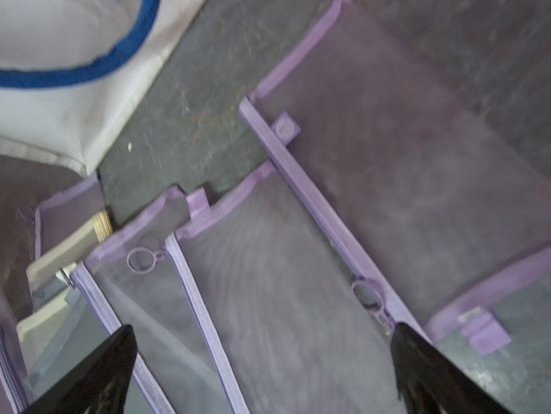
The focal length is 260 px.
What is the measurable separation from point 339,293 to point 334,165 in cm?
8.9

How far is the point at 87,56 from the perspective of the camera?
0.655 ft

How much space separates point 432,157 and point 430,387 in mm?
143

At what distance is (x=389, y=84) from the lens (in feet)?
0.626

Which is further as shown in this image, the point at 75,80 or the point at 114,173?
the point at 114,173

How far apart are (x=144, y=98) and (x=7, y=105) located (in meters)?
0.114

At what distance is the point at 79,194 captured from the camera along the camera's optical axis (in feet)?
0.960

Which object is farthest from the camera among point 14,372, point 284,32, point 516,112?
point 14,372

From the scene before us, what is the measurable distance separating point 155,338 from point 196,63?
0.808 feet

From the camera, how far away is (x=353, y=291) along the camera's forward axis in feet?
0.640

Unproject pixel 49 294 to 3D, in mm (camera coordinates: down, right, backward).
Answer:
(87, -243, -268)

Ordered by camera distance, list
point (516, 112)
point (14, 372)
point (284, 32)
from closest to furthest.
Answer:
point (516, 112)
point (284, 32)
point (14, 372)

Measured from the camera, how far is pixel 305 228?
20.8 cm

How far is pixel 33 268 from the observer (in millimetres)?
283

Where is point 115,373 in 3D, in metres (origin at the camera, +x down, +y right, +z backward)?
(0.049, -0.051, -0.082)

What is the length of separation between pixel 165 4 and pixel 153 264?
0.232 metres

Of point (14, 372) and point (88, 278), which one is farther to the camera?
point (14, 372)

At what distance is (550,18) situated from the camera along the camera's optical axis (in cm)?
16.2

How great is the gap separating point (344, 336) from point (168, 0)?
0.309 meters

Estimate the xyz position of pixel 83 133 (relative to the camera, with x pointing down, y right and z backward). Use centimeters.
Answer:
(-7.2, -20.0, -25.6)

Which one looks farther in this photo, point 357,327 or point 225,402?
point 225,402

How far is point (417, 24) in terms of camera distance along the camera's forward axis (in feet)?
0.609

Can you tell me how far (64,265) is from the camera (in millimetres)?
276
